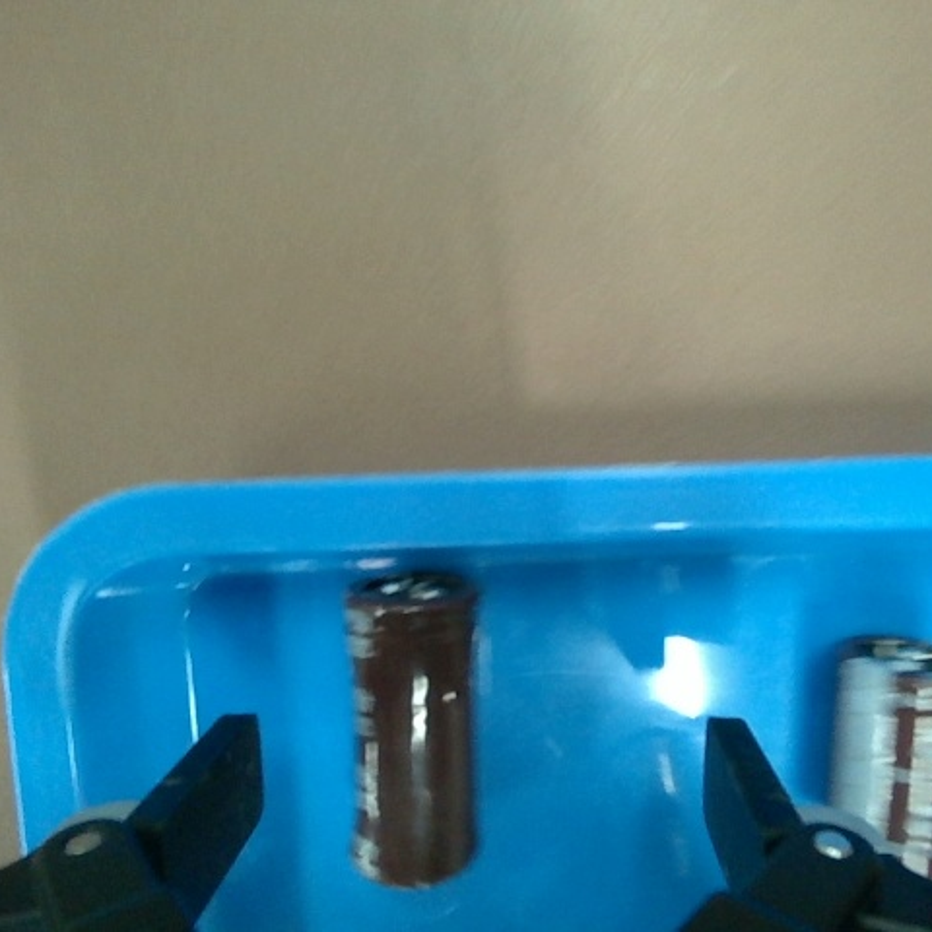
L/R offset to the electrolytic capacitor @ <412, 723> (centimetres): 1.2 to the left
